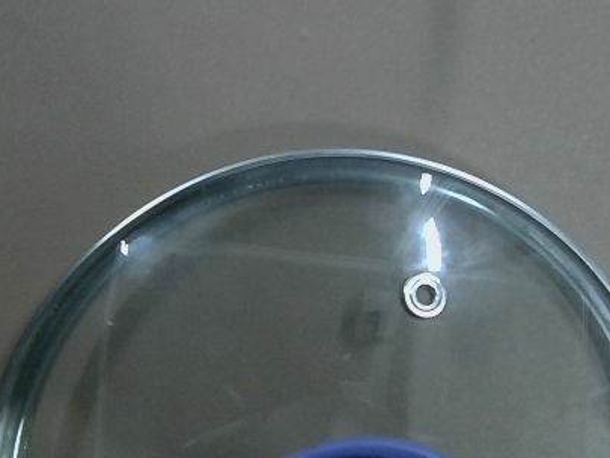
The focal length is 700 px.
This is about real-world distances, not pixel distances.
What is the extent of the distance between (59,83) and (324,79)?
0.226 feet

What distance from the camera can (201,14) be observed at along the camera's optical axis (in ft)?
0.589

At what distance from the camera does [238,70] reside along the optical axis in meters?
0.181

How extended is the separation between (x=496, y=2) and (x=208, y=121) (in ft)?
0.269

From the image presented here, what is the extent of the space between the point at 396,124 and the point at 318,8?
3.7 cm

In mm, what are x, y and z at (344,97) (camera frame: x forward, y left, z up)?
(182, -10, 35)

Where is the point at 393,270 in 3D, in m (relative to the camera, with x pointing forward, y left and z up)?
(0.187, -0.024, -0.011)

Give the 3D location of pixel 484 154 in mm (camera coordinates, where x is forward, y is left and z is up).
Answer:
(184, -47, 20)

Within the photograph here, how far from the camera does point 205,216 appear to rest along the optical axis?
0.185 metres

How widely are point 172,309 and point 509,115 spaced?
0.103 metres

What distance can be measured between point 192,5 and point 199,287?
2.90 inches

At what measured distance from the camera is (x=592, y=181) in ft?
0.609

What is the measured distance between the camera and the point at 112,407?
187 mm

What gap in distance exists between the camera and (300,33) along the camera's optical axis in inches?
7.10

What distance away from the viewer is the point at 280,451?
0.616ft

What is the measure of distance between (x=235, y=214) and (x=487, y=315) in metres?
0.072

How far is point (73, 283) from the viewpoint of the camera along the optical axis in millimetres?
185

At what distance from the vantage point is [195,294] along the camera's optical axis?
186 mm
